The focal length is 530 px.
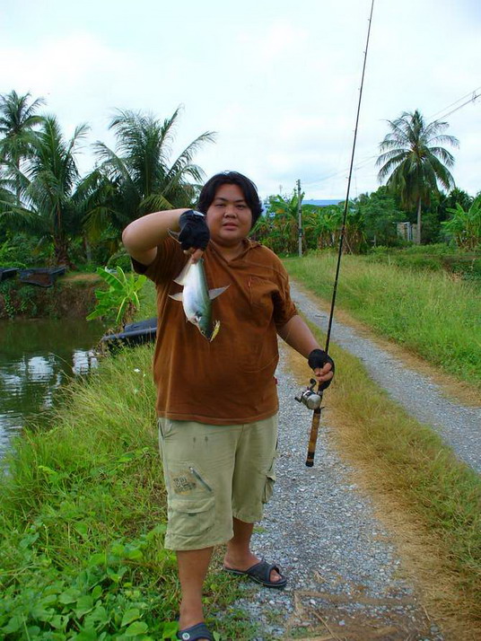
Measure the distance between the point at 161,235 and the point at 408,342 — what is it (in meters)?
7.00

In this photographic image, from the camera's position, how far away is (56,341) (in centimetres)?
1731

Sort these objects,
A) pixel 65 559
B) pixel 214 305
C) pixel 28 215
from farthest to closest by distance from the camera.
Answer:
pixel 28 215
pixel 65 559
pixel 214 305

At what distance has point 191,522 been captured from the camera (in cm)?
204

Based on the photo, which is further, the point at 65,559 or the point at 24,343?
the point at 24,343

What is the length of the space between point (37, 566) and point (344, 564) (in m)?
1.51

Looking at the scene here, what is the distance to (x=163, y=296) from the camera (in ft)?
6.87

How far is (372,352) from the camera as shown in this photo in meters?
8.22

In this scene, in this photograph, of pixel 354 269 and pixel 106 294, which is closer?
pixel 106 294

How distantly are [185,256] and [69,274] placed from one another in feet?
80.1

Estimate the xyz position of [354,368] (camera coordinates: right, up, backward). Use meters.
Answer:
(1.40, -0.59, -6.60)

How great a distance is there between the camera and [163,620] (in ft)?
7.26

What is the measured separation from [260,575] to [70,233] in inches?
964

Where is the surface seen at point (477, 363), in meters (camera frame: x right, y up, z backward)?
(3.03, -0.54, -6.81)

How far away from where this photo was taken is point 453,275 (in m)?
17.0

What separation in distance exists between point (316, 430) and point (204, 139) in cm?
2240

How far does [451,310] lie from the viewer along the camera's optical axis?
353 inches

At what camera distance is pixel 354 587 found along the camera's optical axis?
2537 millimetres

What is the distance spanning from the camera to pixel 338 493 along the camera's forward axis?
11.6 feet

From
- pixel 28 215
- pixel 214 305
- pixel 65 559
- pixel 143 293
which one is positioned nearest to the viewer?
pixel 214 305

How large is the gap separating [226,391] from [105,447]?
2.40m

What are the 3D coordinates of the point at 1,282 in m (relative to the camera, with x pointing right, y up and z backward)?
(-10.68, 1.70, -23.83)

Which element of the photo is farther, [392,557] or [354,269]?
[354,269]
